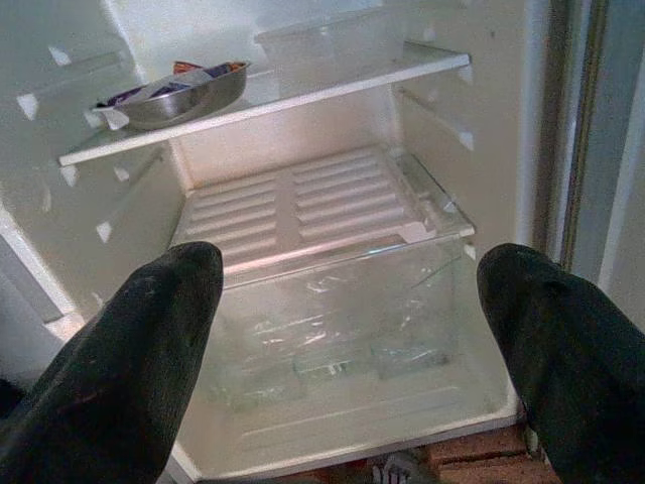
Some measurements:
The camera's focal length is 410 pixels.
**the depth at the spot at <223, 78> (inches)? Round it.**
That's 15 inches.

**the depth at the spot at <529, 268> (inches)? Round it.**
That's 3 inches.

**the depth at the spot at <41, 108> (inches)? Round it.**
That's 14 inches.

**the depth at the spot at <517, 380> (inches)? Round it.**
That's 3 inches.

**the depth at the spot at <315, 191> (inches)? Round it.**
That's 21 inches.

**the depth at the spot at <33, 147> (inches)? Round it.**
That's 13 inches.

